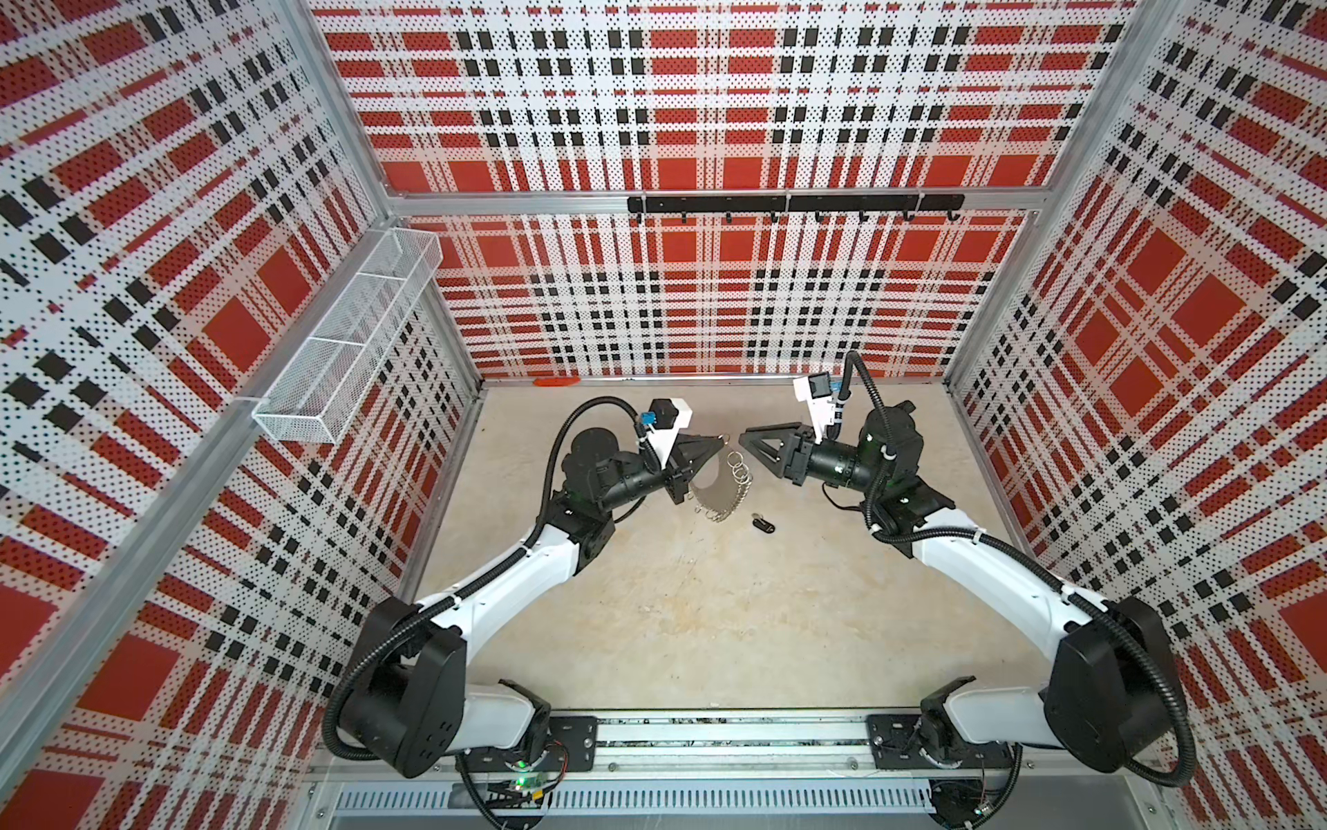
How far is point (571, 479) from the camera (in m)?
0.61
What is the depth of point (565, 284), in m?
1.09
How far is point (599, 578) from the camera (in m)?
0.92
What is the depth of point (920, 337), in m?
1.20
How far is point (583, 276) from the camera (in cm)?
108.0
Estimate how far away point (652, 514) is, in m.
1.01
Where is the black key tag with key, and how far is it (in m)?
(759, 521), 0.990 m
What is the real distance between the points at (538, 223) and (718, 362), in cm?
52.5
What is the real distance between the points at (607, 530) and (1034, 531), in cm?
86.5
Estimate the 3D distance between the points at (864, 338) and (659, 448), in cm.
75.2
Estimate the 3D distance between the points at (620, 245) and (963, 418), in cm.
89.5
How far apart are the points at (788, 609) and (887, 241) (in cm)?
73.7
